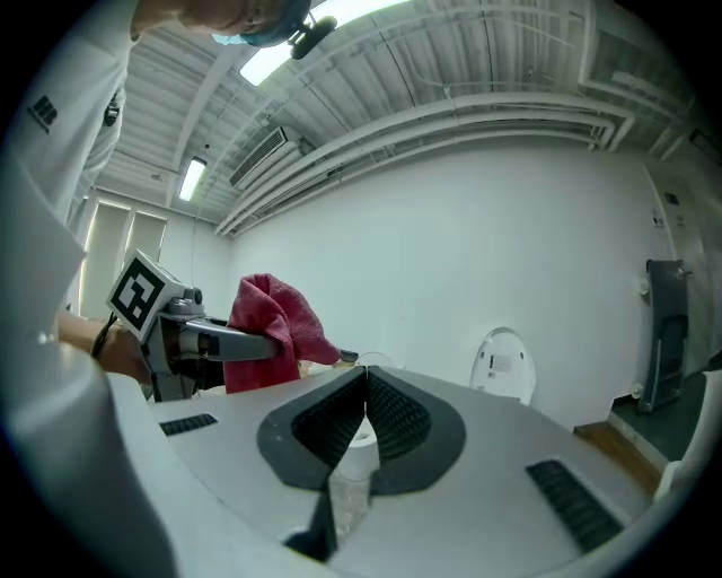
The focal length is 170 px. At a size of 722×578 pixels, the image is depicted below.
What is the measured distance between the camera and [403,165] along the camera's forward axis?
1536 millimetres

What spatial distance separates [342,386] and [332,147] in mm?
1891

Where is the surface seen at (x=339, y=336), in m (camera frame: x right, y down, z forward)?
(-0.240, 0.532, 1.625)

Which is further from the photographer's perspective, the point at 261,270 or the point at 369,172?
the point at 261,270

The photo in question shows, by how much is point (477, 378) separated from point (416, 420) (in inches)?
49.28

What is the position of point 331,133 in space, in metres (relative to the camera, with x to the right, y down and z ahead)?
(-0.364, -1.684, 1.539)

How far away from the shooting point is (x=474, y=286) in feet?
3.668

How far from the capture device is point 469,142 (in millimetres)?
1209

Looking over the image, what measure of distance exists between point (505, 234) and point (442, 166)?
0.852m

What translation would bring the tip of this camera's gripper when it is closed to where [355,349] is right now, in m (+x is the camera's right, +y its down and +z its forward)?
(-0.062, 0.562, 1.408)

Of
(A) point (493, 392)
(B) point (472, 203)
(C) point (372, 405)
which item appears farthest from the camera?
(B) point (472, 203)

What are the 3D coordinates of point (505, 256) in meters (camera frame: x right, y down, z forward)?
(1.039, -0.191, 1.021)

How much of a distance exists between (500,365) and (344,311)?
1.348m

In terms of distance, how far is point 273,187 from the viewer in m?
2.082

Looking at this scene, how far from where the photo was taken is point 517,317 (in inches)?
36.66

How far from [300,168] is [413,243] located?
59.55 inches

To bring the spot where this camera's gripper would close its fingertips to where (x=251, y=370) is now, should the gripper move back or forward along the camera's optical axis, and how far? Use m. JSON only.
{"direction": "forward", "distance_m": 0.050}

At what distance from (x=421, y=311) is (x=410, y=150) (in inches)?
58.55

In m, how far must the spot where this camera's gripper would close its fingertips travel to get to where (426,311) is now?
1.275

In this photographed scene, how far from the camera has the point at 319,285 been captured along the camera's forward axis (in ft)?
6.067

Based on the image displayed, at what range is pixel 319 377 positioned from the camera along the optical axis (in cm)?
8.6

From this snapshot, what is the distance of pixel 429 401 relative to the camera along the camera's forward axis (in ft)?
0.216

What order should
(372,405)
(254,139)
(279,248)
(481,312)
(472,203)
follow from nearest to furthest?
(372,405) < (481,312) < (472,203) < (254,139) < (279,248)

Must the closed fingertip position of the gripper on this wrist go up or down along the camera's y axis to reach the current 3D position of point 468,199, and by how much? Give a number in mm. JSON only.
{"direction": "up", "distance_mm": 749}

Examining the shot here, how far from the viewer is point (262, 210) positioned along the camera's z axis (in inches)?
104.20

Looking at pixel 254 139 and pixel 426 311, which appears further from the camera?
pixel 254 139
